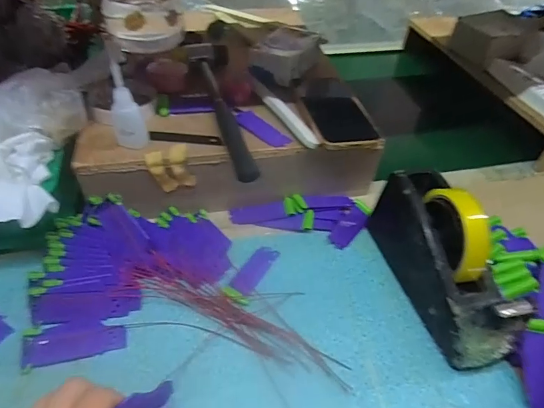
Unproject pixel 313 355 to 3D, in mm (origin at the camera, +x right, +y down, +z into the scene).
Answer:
(39, 142, 367)

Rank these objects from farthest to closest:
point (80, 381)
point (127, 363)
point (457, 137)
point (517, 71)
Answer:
1. point (457, 137)
2. point (517, 71)
3. point (127, 363)
4. point (80, 381)

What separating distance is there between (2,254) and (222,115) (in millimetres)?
289

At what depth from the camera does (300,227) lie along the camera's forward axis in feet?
1.55

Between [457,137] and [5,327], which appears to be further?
[457,137]

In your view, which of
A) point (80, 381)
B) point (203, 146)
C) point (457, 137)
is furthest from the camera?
point (457, 137)

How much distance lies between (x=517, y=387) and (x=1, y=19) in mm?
694

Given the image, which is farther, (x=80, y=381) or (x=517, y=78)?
(x=517, y=78)

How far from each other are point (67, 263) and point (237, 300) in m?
0.18

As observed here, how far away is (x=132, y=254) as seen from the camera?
409mm

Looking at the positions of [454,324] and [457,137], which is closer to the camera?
[454,324]

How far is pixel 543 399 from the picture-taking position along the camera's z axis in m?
0.34

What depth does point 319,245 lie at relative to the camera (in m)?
0.46

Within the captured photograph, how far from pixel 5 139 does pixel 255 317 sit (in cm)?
30.5

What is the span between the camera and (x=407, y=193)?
0.41m

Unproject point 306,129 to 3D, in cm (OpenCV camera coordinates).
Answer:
(3.9, -8.5, 45.1)

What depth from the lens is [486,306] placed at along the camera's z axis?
1.067ft

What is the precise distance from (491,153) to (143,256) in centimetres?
69.0

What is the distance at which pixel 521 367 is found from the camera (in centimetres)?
36.1

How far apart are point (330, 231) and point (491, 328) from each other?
19.4 cm

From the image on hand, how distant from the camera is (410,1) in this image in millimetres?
1103

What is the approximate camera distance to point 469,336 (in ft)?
1.12

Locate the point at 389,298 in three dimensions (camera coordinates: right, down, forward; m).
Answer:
(0.125, 0.100, 0.418)
